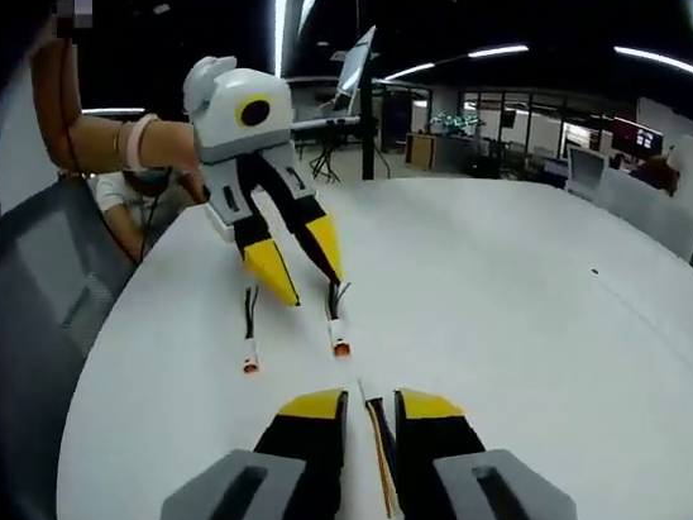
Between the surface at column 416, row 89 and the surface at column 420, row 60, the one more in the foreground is the surface at column 420, row 60.
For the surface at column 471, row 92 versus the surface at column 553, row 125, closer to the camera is the surface at column 553, row 125.
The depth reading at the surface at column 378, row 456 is 0.11m.
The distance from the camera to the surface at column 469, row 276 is 0.25m.
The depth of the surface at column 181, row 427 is 0.11m.
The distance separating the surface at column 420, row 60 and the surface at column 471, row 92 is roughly 1.40m.
